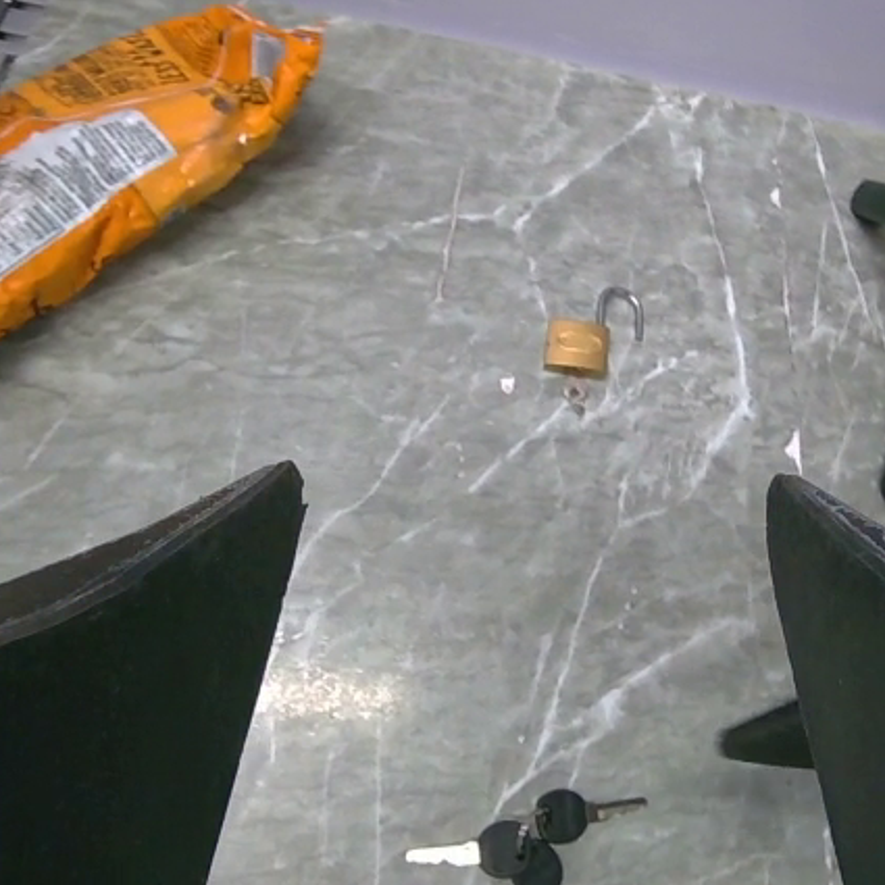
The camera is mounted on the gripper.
Would the left arm have the shorter reach to the orange snack bag at (71, 167), if arms stood at the photo's left and right edges?
a) yes
b) no
a)

Ranking the objects by how close they appear to the image's bottom edge, closest first, does the brass padlock at (575, 344) rank above the key at (565, 815)?
a) no
b) yes
a)

